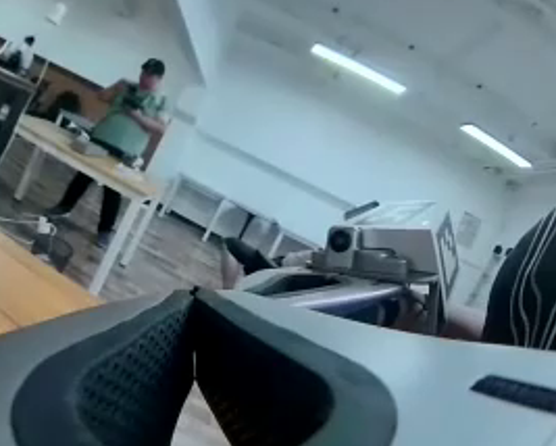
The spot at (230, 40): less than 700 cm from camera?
yes
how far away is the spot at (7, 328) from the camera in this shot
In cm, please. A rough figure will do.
around 33 cm
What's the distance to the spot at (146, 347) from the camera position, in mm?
around 83 mm
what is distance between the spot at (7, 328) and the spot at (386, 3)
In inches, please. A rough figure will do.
around 166 in
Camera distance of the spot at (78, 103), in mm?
around 4273 mm
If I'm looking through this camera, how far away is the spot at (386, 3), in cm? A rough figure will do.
around 316 cm
